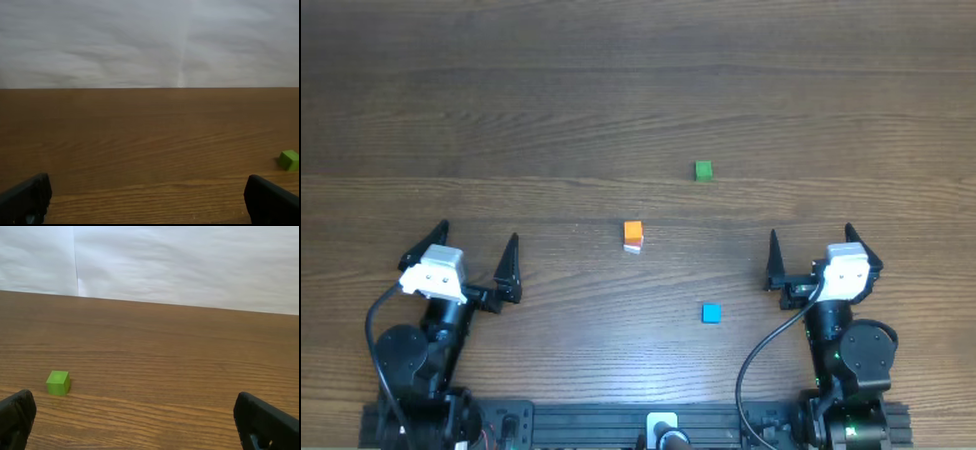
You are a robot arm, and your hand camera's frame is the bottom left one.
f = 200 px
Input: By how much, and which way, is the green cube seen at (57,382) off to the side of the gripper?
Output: 11.7 cm left.
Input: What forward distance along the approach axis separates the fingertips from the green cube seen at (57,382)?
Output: 16.3 cm.
